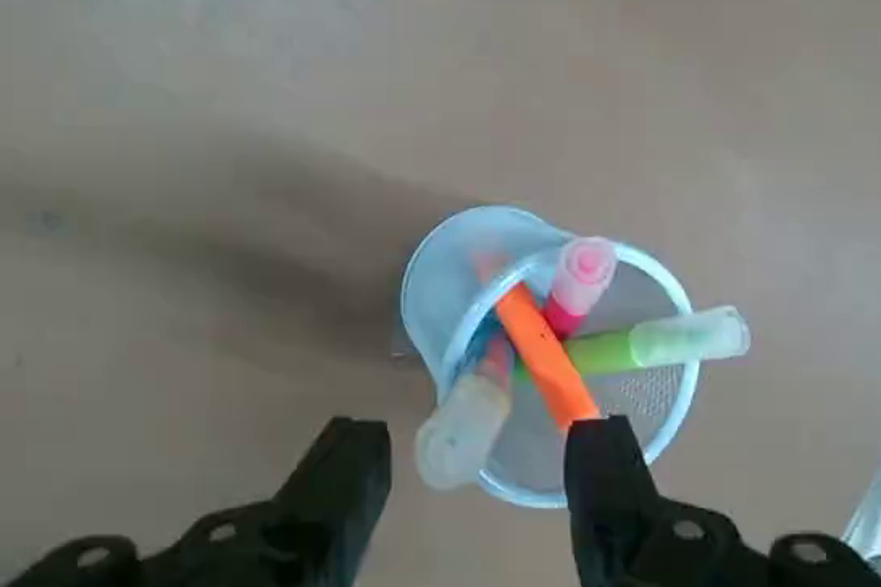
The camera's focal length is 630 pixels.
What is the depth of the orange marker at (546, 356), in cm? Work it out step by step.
True span: about 1.4 cm
Endpoints: (527, 368), (562, 348)
Span in pixels = sqrt((562 - 527)^2 + (368 - 348)^2) = 40 px
Distance from the camera = focal length * true span / span in pixels = 630 * 1.4 / 40 = 22.1 cm
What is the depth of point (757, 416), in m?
0.356
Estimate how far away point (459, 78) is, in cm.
25.6
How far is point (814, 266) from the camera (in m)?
0.345
